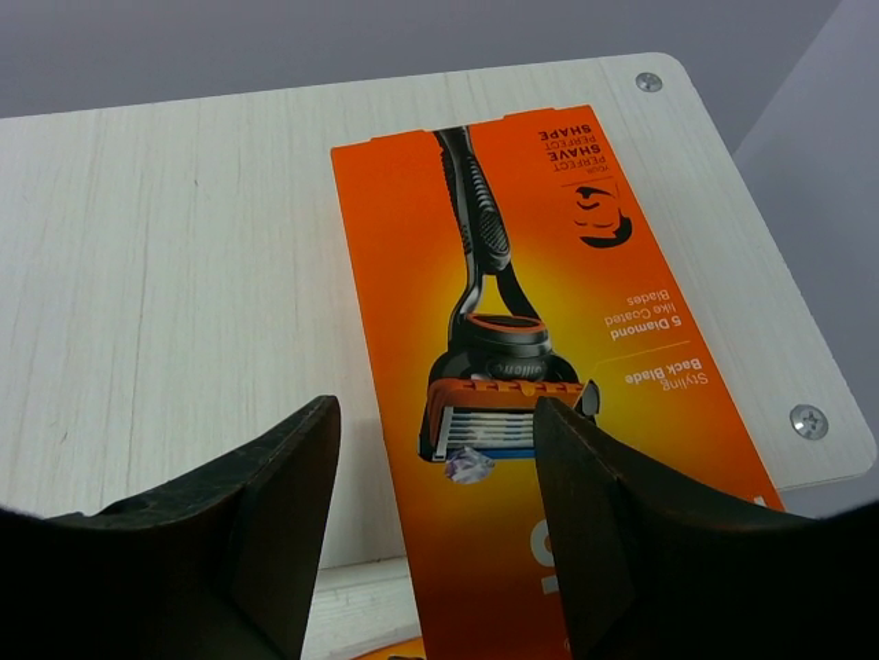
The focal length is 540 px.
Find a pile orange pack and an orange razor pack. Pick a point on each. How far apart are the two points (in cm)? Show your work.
Pile orange pack: pixel (517, 285), depth ≈ 16.8 cm
Orange razor pack: pixel (499, 365), depth ≈ 15.7 cm
Offset in the image plane ≈ 2.5 cm
Depth offset = 16.8 - 15.7 = 1.1 cm
Straight-line distance = sqrt(offset in the image plane^2 + depth offset^2) = sqrt(2.5^2 + 1.1^2) = 2.7 cm
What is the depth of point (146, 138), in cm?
22.4
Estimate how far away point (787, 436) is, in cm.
17.4
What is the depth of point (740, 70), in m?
0.318
